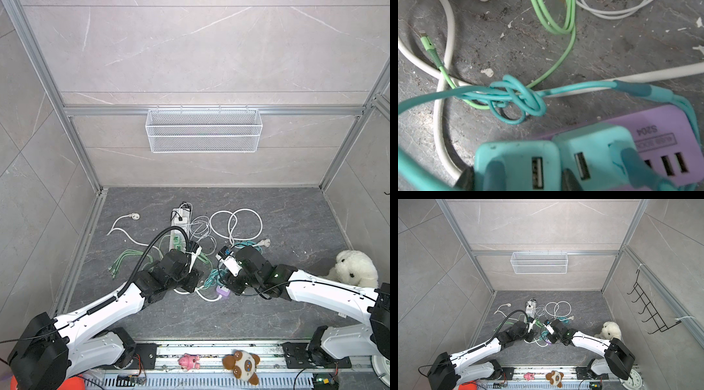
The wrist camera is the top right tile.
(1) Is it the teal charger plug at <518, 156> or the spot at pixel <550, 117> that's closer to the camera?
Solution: The teal charger plug at <518, 156>
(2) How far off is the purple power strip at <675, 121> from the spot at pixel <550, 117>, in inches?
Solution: 4 inches
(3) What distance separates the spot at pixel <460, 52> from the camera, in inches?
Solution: 7 inches
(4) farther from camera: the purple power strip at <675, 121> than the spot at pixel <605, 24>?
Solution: No
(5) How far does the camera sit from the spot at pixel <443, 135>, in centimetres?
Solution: 18 centimetres
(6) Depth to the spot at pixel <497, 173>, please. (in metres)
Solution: 0.08 metres
